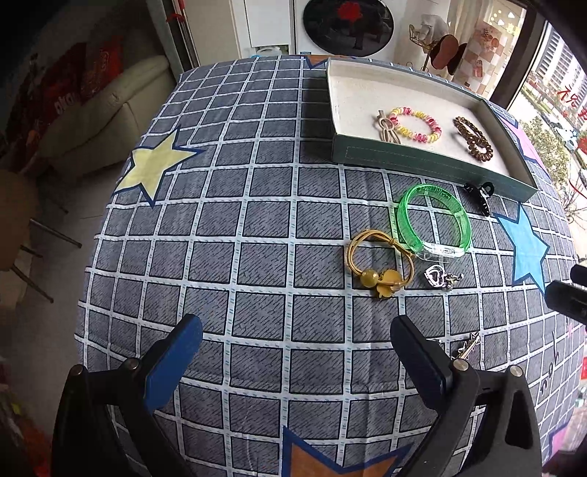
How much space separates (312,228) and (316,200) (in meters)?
0.03

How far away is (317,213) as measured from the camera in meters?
0.18

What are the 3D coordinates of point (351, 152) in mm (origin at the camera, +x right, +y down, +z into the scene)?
(50, -88, 185)

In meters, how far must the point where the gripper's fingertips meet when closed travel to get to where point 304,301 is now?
0.03

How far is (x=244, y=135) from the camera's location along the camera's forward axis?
0.22 m

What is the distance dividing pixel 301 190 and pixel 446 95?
0.33 meters

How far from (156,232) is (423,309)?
0.790ft

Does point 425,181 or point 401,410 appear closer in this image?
point 401,410

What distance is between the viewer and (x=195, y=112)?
25.0 cm

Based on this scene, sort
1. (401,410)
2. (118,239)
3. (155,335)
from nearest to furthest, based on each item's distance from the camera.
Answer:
(401,410) < (155,335) < (118,239)

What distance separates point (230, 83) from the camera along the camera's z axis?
277mm

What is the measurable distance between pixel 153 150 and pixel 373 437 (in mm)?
375

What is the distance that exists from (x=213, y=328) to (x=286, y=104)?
0.27m

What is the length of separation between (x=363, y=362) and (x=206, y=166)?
0.23 m

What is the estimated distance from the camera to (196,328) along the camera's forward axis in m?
0.10

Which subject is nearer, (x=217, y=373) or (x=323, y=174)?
(x=217, y=373)

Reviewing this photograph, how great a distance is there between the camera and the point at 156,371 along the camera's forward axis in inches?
2.39

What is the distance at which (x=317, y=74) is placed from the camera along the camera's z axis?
0.28 m

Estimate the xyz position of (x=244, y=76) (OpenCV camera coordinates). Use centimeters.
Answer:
(-8.4, -28.6, 28.4)

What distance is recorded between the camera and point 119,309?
15.7 centimetres

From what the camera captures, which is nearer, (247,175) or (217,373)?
(217,373)

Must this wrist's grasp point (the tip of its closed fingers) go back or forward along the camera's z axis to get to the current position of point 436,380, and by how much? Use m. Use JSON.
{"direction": "back", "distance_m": 0.072}

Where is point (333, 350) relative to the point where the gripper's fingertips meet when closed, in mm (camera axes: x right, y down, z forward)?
(26, 34, 15)

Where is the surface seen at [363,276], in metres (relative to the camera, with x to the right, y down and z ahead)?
(0.048, 0.019, 0.157)

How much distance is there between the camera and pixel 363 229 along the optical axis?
17.6cm

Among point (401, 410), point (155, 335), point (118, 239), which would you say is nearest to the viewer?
point (401, 410)

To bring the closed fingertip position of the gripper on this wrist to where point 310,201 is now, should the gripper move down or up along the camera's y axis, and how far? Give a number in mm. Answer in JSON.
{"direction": "up", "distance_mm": 76}
